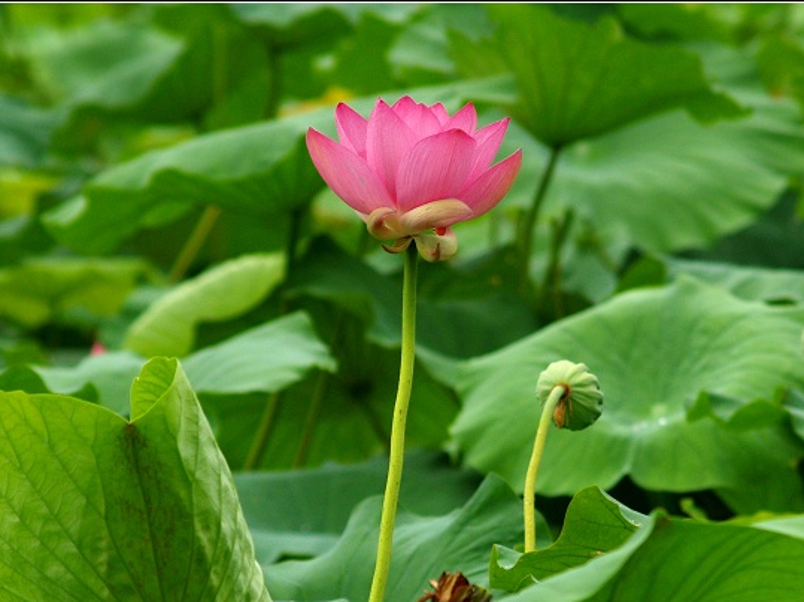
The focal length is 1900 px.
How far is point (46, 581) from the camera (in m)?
1.607
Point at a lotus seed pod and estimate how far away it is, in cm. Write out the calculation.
Position in the image: (575, 394)
Opposite edges: (551, 365), (592, 422)
Span in pixels = sqrt((592 - 551)**2 + (422 - 365)**2) = 70 px
Physical span ~ 6.2 cm
Distance = focal length * physical span / span in pixels = 1900 * 6.2 / 70 = 168.3 cm
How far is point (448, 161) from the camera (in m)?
1.519
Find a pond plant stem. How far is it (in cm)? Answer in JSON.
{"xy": [391, 488], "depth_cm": 157.0}
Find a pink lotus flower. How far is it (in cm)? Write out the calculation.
Position in the image: (415, 170)
Opposite edges: (311, 155), (510, 185)
Span in pixels = sqrt((510 - 311)**2 + (185 - 155)**2) = 201 px
Physical span ~ 16.3 cm
Distance = focal length * physical span / span in pixels = 1900 * 16.3 / 201 = 154.1 cm
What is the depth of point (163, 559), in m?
1.589
